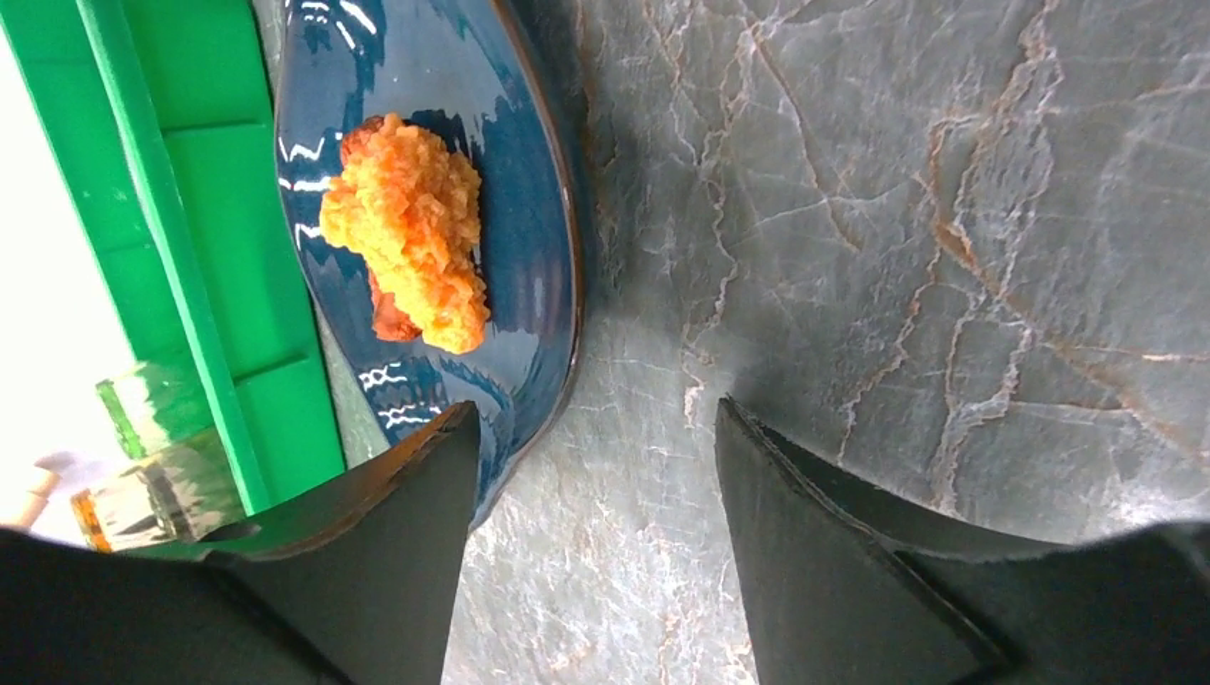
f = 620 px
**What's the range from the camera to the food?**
Depth: 0.157 meters.

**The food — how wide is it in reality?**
0.043 meters, roughly.

